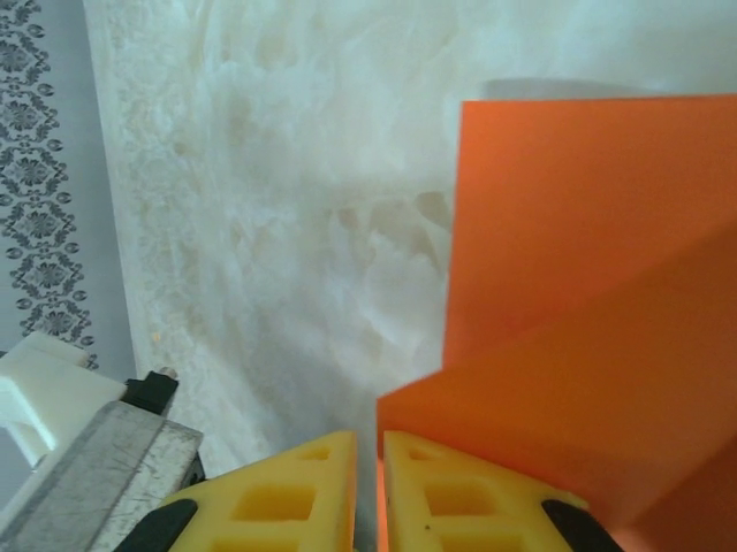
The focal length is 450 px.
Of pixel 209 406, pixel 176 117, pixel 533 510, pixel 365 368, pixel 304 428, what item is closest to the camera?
pixel 533 510

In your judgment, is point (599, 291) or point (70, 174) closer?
point (599, 291)

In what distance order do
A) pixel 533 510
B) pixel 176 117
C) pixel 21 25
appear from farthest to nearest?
pixel 21 25 → pixel 176 117 → pixel 533 510

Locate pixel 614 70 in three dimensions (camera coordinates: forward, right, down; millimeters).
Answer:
(74, 41, -35)

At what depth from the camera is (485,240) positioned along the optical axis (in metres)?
0.09

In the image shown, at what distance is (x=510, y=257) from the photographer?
0.293 ft

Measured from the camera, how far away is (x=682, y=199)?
0.212 feet

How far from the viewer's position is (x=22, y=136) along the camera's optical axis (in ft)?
1.62

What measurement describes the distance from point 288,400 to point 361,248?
9.2 centimetres

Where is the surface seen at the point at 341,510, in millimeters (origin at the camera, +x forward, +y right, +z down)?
(63, -4, 32)

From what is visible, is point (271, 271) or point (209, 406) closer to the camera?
point (271, 271)

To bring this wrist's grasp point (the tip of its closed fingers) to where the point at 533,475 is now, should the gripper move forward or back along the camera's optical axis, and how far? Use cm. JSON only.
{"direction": "back", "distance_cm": 2.4}

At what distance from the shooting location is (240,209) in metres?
0.21

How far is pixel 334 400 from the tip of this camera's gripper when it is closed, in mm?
73

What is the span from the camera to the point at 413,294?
122 millimetres

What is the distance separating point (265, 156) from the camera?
17.9cm

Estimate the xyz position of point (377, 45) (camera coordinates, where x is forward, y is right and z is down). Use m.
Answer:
(0.118, 0.002, -0.062)

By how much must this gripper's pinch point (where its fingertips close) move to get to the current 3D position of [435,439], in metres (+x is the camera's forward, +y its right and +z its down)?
(-0.011, 0.012, -0.006)

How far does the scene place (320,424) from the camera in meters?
0.18

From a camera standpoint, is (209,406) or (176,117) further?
(209,406)

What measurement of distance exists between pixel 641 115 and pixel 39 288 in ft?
2.07

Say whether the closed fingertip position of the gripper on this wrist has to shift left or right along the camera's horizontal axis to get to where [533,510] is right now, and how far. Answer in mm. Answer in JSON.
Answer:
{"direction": "right", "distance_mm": 22}

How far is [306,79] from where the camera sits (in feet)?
0.48

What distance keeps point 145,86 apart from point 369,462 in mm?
294

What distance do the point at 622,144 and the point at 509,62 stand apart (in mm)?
31

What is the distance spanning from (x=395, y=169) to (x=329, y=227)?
3.8 cm

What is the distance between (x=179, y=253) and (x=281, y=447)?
0.16m
